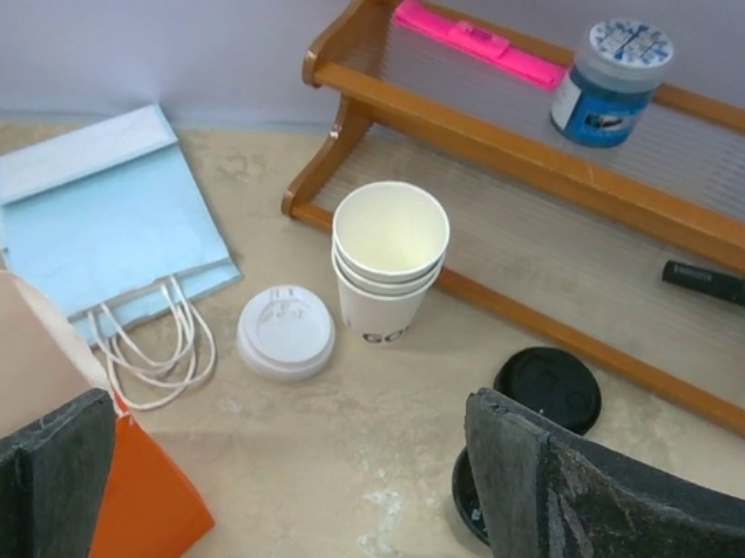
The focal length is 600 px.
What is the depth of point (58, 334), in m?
0.294
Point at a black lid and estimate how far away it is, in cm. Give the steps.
Position in the image: (545, 378)
Endpoints: (509, 359), (599, 408)
Size in the image = sqrt((599 - 509)^2 + (408 - 359)^2) = 102 px
Actual size: about 8.3 cm
Depth = focal length * actual size / size in the image = 600 * 8.3 / 102 = 48.8 cm
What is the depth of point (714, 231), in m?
0.418
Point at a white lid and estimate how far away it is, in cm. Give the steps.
Position in the image: (286, 322)
Endpoints: (238, 332), (333, 332)
Size in the image = 333 - 238 = 95 px
Actual size: about 8.6 cm
Depth = focal length * actual size / size in the image = 600 * 8.6 / 95 = 54.3 cm
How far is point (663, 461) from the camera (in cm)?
50.0
